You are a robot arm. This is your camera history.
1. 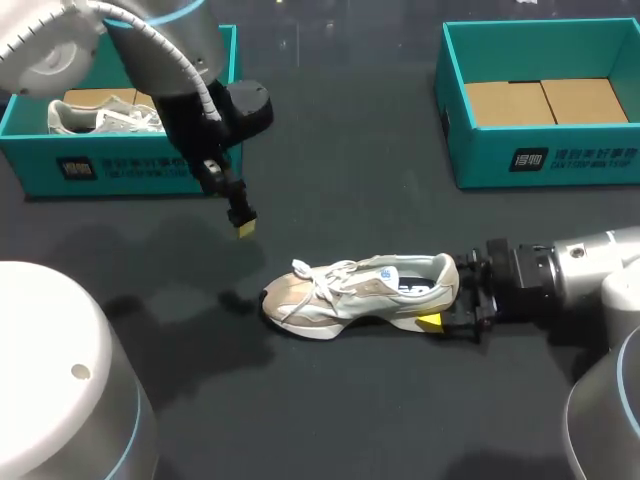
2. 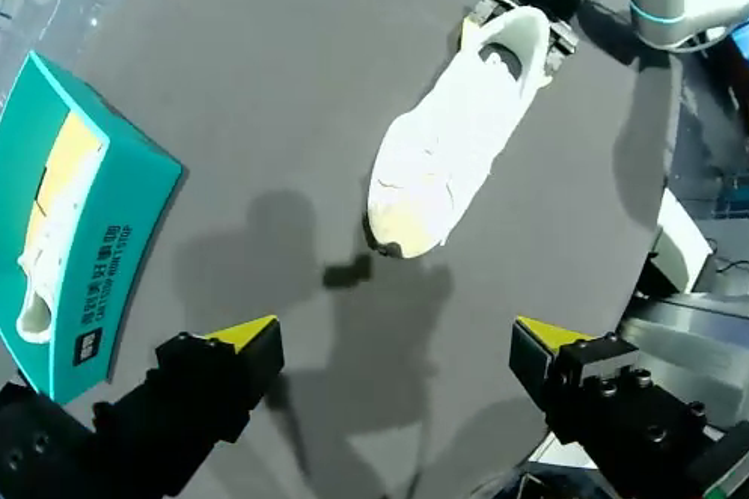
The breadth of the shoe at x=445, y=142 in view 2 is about 91 mm.
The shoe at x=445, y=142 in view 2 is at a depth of 279 mm.
